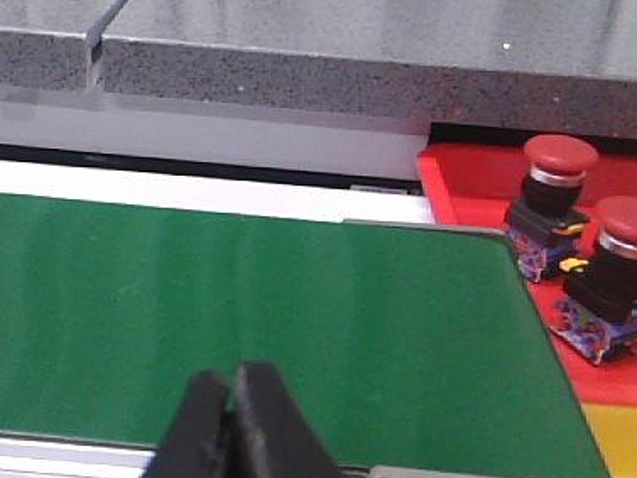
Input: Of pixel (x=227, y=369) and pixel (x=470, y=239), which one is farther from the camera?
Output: Pixel (x=470, y=239).
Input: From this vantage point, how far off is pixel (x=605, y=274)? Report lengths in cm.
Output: 40.9 cm.
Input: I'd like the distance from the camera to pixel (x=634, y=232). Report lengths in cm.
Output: 39.4 cm.
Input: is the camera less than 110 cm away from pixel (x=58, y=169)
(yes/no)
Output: Yes.
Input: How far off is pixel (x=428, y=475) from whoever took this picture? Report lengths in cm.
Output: 25.5 cm.
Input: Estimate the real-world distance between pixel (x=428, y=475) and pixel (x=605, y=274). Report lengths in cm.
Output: 19.2 cm.
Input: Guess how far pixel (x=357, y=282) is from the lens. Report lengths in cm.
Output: 34.3 cm.
